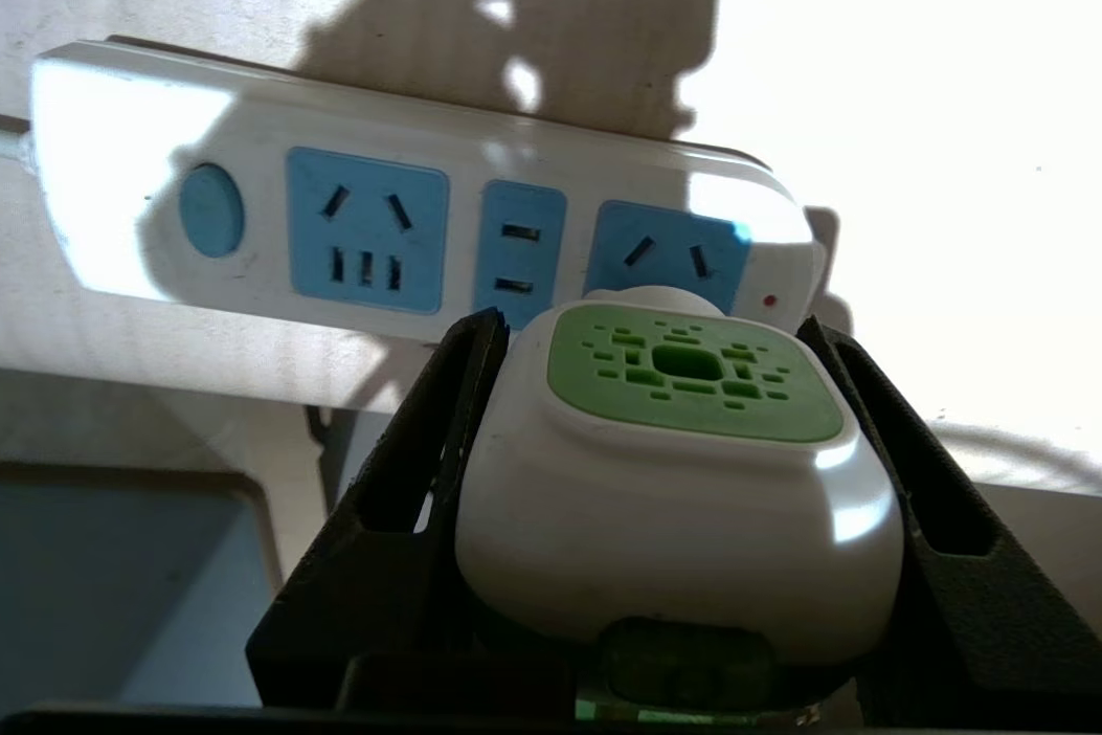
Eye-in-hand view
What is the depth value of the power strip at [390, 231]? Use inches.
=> 5.2 in.
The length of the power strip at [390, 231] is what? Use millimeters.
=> 155 mm.
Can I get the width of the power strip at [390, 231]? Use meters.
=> 0.047 m.
